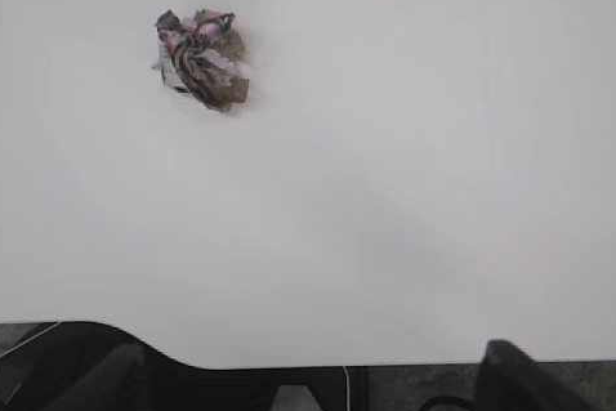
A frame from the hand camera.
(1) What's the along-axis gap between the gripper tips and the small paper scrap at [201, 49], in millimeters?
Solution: 174
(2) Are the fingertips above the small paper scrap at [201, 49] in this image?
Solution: no
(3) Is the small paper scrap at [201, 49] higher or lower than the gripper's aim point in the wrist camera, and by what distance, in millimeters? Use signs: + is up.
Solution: 31
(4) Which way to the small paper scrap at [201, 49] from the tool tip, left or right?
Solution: left
